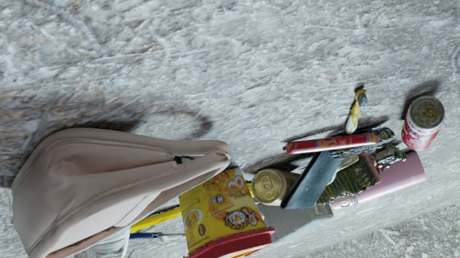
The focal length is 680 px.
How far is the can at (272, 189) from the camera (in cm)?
110.4
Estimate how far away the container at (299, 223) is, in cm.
132.6
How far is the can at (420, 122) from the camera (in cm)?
99.8
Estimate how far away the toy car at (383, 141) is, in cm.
102.7
